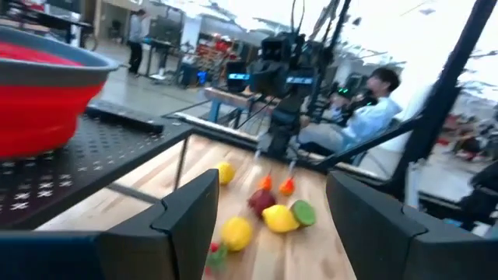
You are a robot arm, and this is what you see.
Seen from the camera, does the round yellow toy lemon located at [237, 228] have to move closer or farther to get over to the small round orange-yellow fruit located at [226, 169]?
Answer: farther
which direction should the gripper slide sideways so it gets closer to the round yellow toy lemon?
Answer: left
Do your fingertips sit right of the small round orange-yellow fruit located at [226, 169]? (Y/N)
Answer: Y
